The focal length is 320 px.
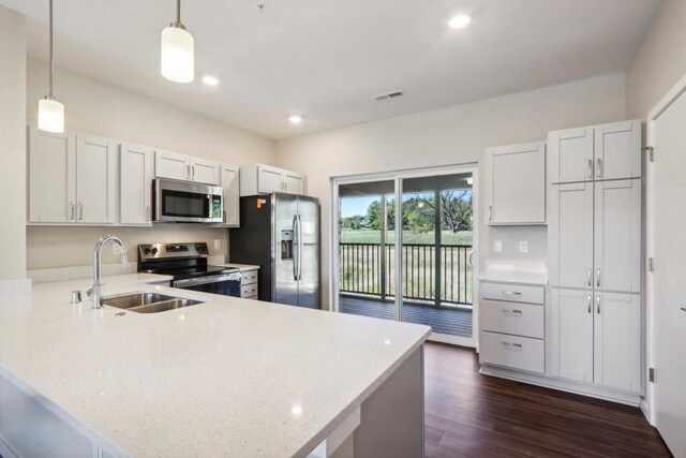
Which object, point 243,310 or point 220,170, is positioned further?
point 220,170

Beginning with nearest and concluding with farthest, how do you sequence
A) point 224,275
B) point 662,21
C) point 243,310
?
point 243,310
point 662,21
point 224,275

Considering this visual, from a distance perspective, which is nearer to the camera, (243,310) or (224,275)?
(243,310)

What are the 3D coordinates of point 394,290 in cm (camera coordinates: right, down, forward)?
(70, 82, 430)

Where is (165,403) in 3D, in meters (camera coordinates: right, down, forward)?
(-0.44, 0.43, 0.80)

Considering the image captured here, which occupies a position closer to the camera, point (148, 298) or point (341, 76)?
point (148, 298)

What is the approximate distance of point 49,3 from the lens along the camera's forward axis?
2094 mm

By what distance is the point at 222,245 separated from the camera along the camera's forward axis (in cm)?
438

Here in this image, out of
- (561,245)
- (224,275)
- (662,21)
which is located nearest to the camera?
(662,21)

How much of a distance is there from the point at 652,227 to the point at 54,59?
496 centimetres

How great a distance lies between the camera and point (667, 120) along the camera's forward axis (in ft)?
6.66

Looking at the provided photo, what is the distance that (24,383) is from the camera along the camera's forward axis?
36.4 inches

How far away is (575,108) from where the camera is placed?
3.20 m

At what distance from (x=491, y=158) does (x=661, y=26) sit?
1.45 m

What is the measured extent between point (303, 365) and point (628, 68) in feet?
12.5

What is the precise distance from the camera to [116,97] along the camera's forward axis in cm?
330

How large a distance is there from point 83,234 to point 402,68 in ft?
11.1

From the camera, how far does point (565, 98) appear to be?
3238mm

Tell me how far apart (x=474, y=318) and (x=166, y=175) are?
3.80m

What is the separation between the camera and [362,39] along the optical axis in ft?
8.20

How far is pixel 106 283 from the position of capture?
8.50 ft

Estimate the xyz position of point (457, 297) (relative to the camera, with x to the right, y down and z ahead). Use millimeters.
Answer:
(1474, 886, 4156)

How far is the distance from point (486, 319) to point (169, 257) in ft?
11.2
